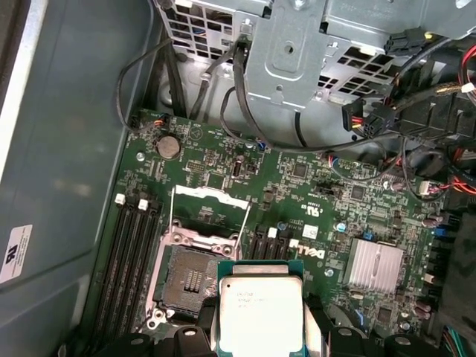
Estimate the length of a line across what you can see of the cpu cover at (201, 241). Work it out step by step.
Actual size ≈ 11.3 cm
Endpoints: (185, 309), (214, 188)
Size in pixels = √((214 − 185)² + (309 − 188)²) = 124 px
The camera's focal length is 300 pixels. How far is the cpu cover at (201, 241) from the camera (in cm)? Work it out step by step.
Distance = focal length × actual size / size in pixels = 300 × 11.3 / 124 = 27.3 cm
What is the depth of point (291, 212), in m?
0.275
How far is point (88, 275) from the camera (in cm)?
26.3
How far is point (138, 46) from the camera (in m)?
0.252
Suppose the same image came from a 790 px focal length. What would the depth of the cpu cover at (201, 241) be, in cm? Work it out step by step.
Distance = focal length × actual size / size in pixels = 790 × 11.3 / 124 = 72.0 cm
